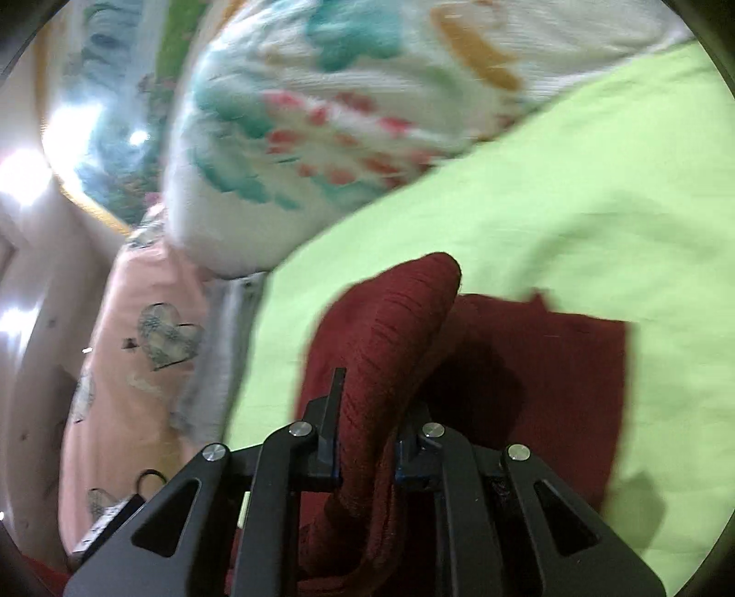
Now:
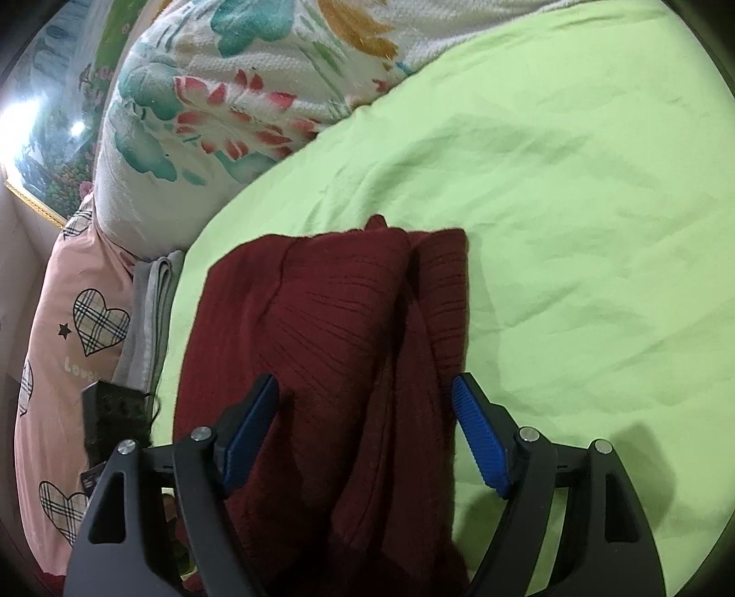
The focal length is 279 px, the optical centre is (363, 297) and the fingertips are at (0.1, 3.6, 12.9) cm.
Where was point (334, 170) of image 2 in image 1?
[467, 217]
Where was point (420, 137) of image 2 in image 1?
[582, 208]
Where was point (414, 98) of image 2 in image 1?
[549, 147]
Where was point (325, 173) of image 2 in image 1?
[455, 217]
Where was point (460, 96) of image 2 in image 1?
[607, 159]
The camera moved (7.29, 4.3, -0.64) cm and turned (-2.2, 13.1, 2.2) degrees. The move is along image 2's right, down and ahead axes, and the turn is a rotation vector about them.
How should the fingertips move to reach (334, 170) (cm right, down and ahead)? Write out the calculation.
Match in image 1: (467, 217)
Lens distortion: too large to triangulate
Depth by eye: about 26.6 cm
Right of the camera: about -3.0 cm
Down from the camera: about -13.1 cm
From the fingertips = (right, down, depth) - fingertips = (-3.0, -13.1, 26.6) - (0.1, 3.6, 12.9) = (-3.1, -16.7, 13.7) cm
If I closed now, would that point be between the fingertips? no
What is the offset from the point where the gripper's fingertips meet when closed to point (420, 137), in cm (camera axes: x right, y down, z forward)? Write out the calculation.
Match in image 1: (582, 208)
Lens distortion: too large to triangulate
Depth by eye: about 18.5 cm
Right of the camera: about 4.3 cm
Down from the camera: about -12.2 cm
From the fingertips = (right, down, depth) - fingertips = (4.3, -12.2, 18.5) - (0.1, 3.6, 12.9) = (4.2, -15.8, 5.6) cm
If I closed now, would that point be between the fingertips? no
